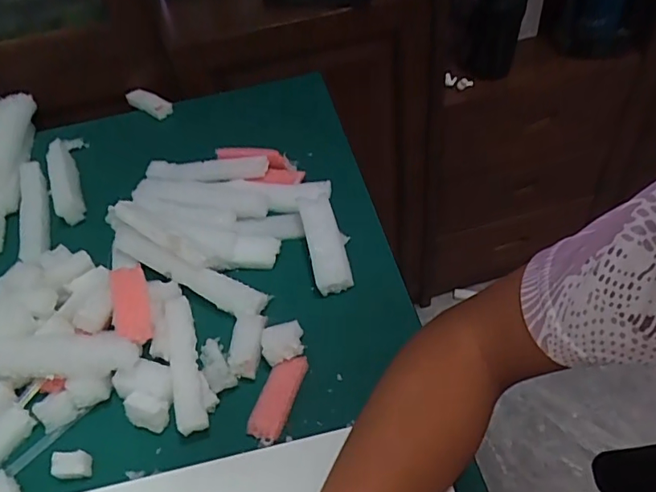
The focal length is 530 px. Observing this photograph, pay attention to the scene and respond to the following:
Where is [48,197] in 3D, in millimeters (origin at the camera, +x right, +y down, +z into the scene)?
(-306, -53, 576)

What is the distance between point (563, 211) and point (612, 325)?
0.936 m

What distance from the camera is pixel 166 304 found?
0.451m

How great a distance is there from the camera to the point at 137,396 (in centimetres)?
40.3

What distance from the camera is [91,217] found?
0.566 metres

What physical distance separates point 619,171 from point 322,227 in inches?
32.50

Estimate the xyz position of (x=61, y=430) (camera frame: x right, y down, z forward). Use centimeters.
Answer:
(-20.7, 14.4, 41.0)

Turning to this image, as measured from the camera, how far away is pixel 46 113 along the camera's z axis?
71.0 centimetres

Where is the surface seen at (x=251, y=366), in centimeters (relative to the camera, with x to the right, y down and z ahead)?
(-6.2, 9.6, 42.3)

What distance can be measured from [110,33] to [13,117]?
178mm

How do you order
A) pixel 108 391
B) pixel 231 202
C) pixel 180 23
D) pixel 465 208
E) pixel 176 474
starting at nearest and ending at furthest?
pixel 176 474 < pixel 108 391 < pixel 231 202 < pixel 180 23 < pixel 465 208

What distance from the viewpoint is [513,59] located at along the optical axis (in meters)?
0.900

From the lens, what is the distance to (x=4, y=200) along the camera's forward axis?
0.578 m

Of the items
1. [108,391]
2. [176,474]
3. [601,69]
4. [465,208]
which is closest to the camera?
[176,474]

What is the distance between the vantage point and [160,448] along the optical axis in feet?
1.317

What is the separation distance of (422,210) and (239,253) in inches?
26.32

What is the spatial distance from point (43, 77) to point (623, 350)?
70.5 centimetres

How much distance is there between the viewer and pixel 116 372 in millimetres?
414

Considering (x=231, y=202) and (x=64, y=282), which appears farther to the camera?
(x=231, y=202)

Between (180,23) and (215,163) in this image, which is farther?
(180,23)

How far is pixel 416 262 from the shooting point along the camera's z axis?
1192mm

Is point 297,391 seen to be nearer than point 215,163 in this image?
Yes

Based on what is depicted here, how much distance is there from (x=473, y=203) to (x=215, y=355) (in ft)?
2.507
